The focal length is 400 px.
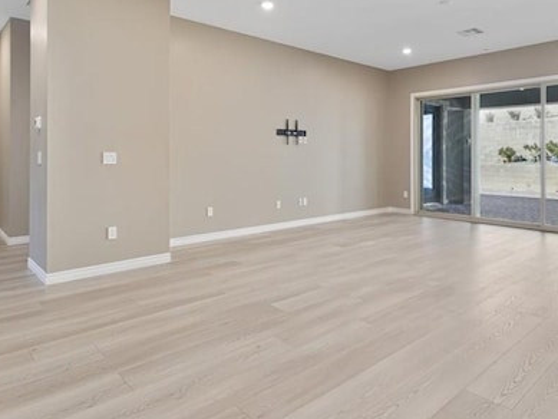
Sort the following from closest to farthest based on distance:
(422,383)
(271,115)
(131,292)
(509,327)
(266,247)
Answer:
(422,383) < (509,327) < (131,292) < (266,247) < (271,115)

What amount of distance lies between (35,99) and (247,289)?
2969 millimetres

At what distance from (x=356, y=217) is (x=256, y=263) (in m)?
3.76

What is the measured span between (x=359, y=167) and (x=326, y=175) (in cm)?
98

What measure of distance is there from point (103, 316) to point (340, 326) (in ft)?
5.72

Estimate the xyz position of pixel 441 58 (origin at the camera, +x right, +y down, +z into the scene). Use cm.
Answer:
(305, -284, 713)

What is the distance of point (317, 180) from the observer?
286 inches

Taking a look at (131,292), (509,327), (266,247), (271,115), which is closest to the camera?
(509,327)

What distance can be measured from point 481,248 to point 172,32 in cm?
496

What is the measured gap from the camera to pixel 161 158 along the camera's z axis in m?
4.56

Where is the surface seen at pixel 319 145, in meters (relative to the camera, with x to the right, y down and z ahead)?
(0.75, -1.18, 7.25)

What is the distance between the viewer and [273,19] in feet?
17.5

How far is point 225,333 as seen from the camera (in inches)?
110

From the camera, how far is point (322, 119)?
285 inches

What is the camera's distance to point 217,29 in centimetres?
575

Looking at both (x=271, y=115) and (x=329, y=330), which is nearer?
(x=329, y=330)

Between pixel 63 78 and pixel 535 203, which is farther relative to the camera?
pixel 535 203

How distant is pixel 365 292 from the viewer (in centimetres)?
357

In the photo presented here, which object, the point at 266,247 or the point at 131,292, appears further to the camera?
the point at 266,247

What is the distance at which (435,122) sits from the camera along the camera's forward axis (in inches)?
315

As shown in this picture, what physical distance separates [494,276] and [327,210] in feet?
12.6

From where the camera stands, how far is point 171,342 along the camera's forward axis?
270cm

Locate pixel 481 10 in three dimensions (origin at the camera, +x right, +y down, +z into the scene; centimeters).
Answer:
(256, -251, 472)
